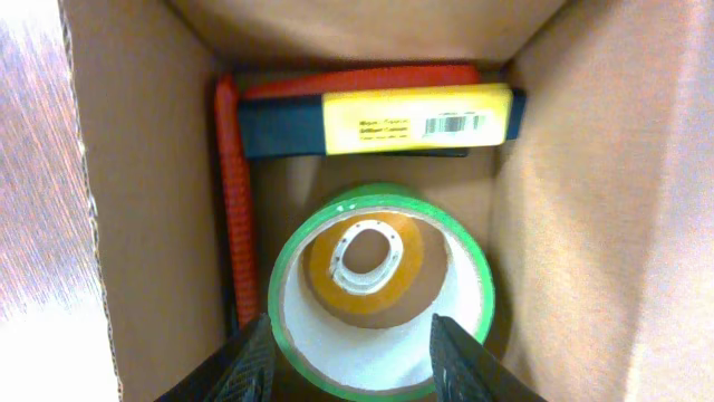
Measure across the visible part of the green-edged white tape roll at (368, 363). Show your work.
Real span ≈ 9.0 cm
Edge pixels: (301, 372), (456, 221)
Span in the image = √((456 - 301)² + (372 - 221)²) = 216 px
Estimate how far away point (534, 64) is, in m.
0.143
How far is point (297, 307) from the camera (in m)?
0.162
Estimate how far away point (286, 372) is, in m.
0.197
